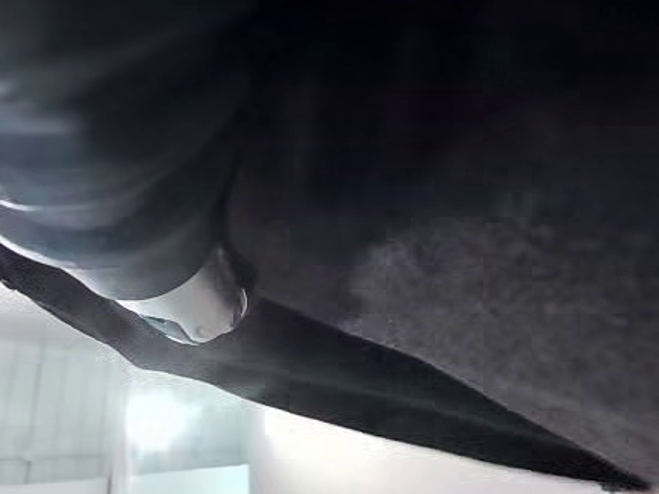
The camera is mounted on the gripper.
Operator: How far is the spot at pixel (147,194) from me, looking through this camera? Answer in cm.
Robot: 5.6 cm
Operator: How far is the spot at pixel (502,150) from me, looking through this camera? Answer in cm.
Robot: 6.4 cm
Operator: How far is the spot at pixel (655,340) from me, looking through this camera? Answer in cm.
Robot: 6.3 cm
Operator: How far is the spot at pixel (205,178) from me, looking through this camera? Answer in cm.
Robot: 6.2 cm
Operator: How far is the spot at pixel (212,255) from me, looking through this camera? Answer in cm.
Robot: 7.4 cm
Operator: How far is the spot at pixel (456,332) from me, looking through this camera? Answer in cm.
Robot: 7.6 cm
